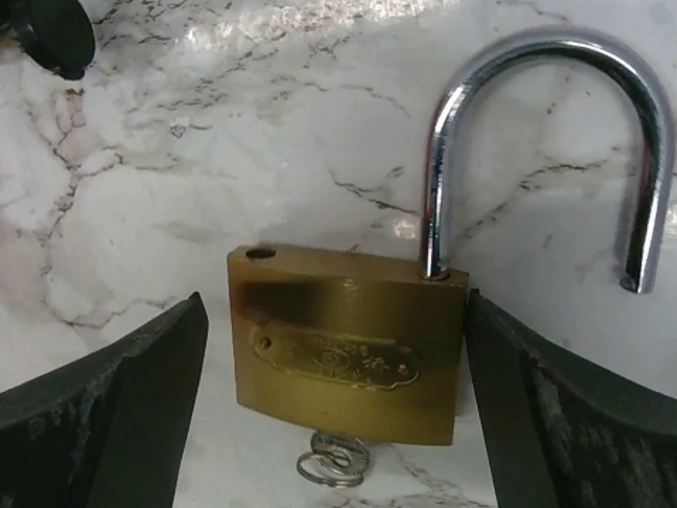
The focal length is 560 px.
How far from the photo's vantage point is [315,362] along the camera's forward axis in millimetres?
150

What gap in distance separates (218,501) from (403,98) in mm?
166

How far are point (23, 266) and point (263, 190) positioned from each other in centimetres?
10.7

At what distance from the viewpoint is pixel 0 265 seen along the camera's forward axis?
0.21m

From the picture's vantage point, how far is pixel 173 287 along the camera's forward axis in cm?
18.5

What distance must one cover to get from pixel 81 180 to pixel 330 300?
0.10m

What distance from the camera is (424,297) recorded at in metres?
0.14

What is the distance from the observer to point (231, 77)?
15.2 cm

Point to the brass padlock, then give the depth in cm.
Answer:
(346, 353), 14.6 cm

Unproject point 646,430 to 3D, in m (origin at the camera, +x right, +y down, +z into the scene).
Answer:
(0.036, 0.020, 0.063)

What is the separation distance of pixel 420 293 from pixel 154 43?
10.2cm

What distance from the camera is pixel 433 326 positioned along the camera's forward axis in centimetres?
13.9

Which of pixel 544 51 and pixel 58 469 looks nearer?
pixel 58 469

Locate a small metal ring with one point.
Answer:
(327, 464)

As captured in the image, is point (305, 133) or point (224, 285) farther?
point (224, 285)

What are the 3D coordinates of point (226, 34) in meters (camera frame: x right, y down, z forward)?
(-0.030, -0.059, 0.148)

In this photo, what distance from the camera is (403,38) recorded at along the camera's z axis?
133mm

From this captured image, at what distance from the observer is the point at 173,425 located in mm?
125

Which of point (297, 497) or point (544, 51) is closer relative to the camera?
point (544, 51)
